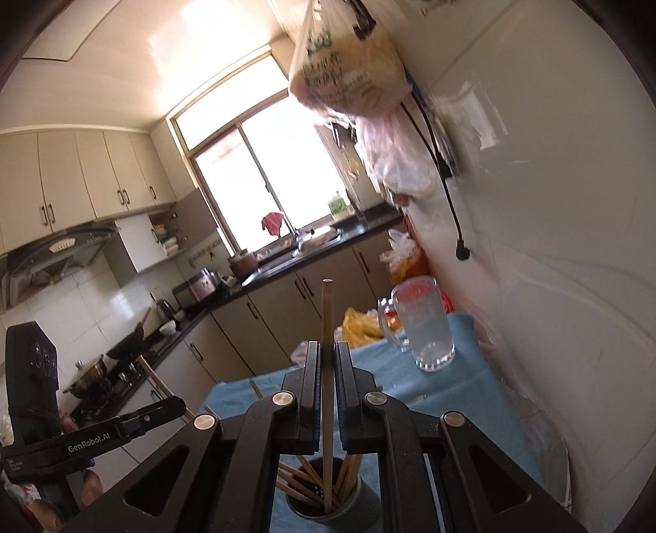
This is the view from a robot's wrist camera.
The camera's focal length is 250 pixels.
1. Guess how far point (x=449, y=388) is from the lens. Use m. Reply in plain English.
Point (x=449, y=388) sits 0.343 metres from the camera.
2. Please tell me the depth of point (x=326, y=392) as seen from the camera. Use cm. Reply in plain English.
The range from the camera to point (x=326, y=392) is 11.0 centimetres.
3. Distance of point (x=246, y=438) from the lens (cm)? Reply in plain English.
From the viewpoint of this photo, point (x=246, y=438) is 6.0 centimetres away.
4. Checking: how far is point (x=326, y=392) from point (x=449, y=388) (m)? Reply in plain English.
From point (x=326, y=392) to point (x=449, y=388) it is 0.330 metres.
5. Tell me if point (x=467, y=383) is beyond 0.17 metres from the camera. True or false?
true
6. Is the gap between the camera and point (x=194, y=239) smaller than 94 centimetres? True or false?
false
